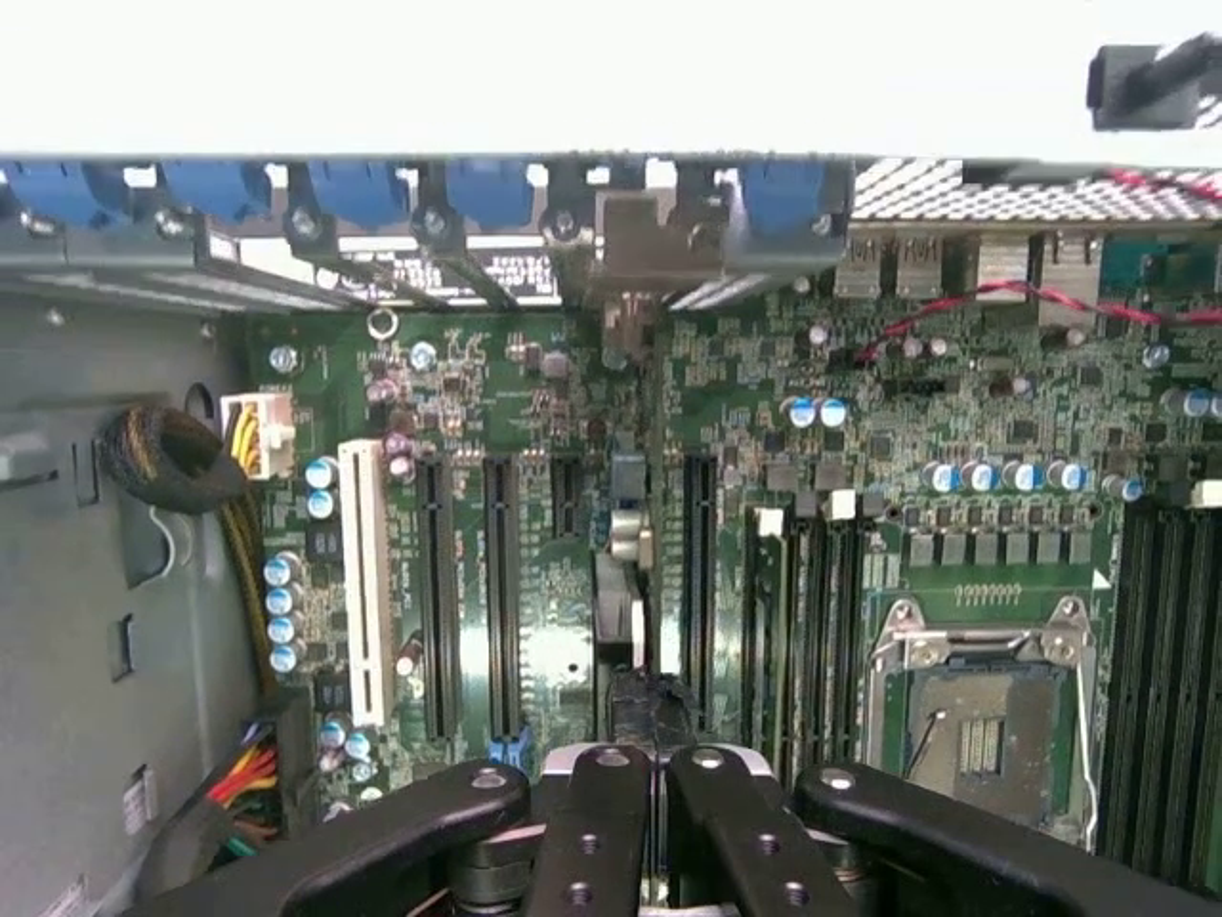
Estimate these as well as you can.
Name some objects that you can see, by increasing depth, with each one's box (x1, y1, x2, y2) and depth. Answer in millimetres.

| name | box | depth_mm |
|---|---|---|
| blue plastic clip | [0, 162, 132, 229] | 105 |
| blue plastic clip | [307, 160, 411, 229] | 106 |
| blue plastic clip | [160, 160, 271, 224] | 106 |
| blue plastic clip | [445, 159, 535, 231] | 107 |
| blue plastic clip | [739, 160, 825, 237] | 108 |
| black cable bundle | [99, 405, 275, 692] | 170 |
| white power connector | [220, 392, 296, 480] | 211 |
| white expansion slot | [338, 439, 395, 726] | 221 |
| blue capacitor | [819, 397, 848, 428] | 224 |
| blue capacitor | [307, 489, 336, 520] | 225 |
| blue capacitor | [263, 552, 302, 586] | 226 |
| blue capacitor | [265, 583, 302, 617] | 227 |
| blue capacitor | [269, 640, 306, 674] | 228 |
| black memory slot | [550, 457, 582, 539] | 230 |
| black memory slot | [483, 457, 521, 739] | 231 |
| black memory slot | [416, 458, 460, 739] | 235 |
| black memory slot | [680, 455, 718, 711] | 236 |
| green motherboard | [250, 288, 1222, 848] | 240 |
| black memory slot | [1098, 506, 1222, 886] | 251 |

